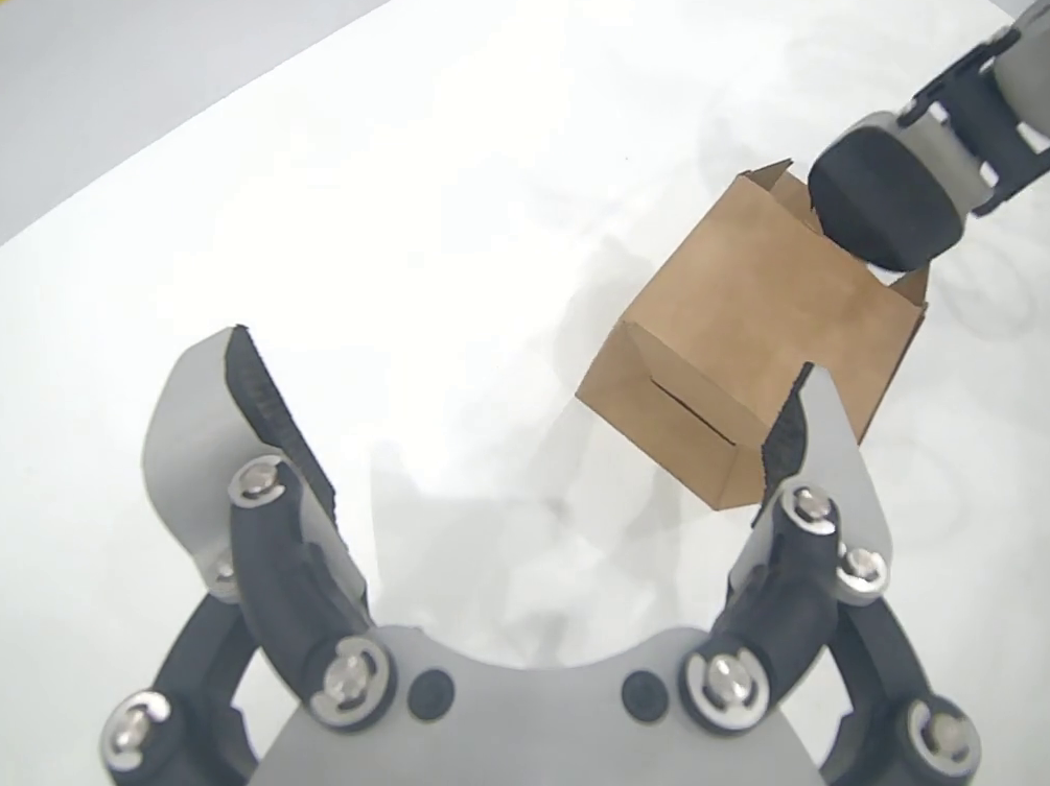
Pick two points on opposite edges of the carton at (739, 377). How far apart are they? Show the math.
Real span ≈ 11.0 cm
Edge pixels: (665, 469), (843, 251)
Span in the image = √((843 − 665)² + (469 − 251)²) = 281 px
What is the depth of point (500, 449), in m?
0.209
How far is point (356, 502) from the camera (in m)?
0.191
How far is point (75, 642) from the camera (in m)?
0.155
